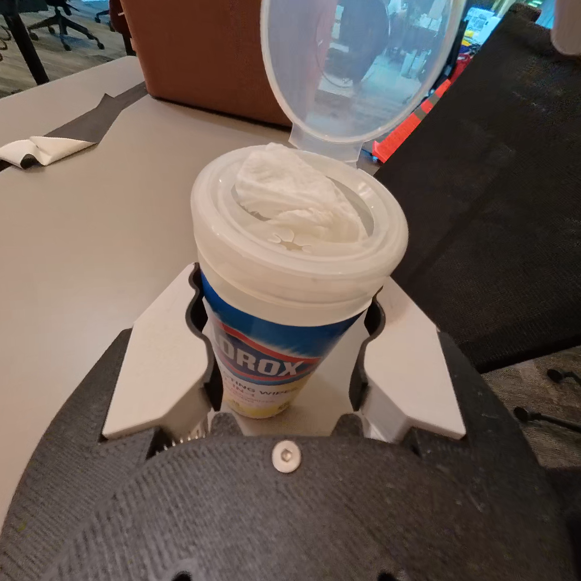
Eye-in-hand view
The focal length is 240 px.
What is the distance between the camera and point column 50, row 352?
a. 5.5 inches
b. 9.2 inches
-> b
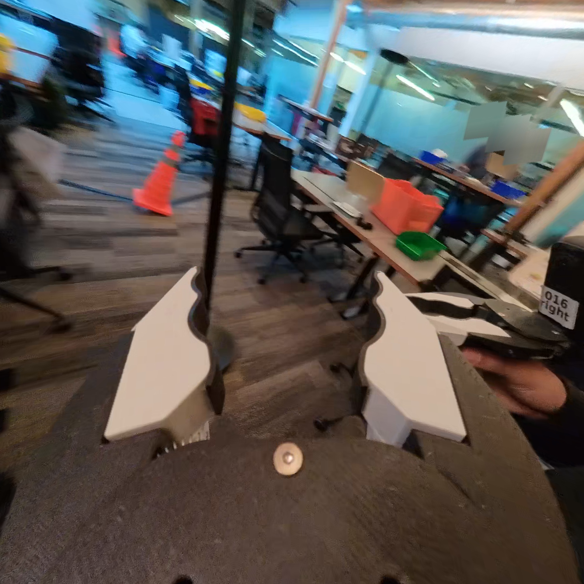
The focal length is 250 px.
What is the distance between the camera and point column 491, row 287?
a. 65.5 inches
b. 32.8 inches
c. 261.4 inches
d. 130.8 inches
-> a
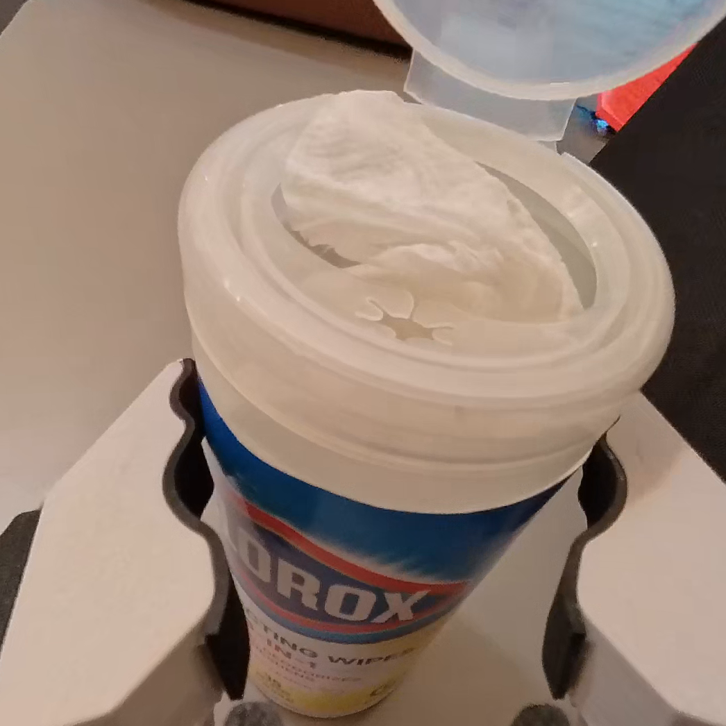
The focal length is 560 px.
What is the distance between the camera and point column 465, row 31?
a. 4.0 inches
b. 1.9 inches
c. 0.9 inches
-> a
